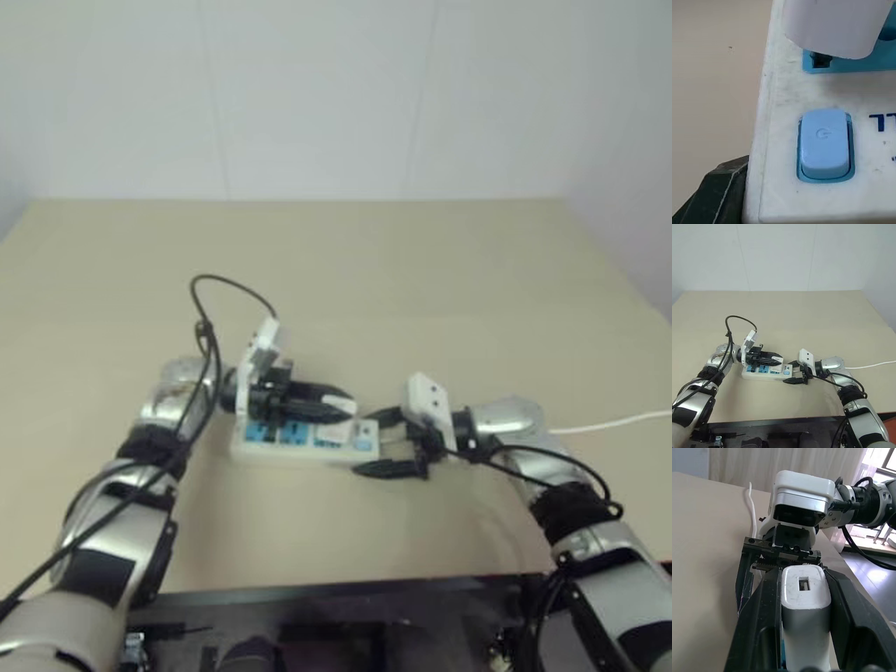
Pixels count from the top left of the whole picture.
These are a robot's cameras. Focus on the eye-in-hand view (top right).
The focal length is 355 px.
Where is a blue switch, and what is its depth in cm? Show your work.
Pixel: (823, 144)
Edge pixels: (798, 144), (852, 144)
Size in the image = 852 - 798 = 54 px
Actual size: about 1.2 cm
Depth = focal length * actual size / size in the image = 355 * 1.2 / 54 = 7.9 cm
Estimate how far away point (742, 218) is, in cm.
7.2
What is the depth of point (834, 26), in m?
0.082
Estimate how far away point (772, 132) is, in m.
0.084
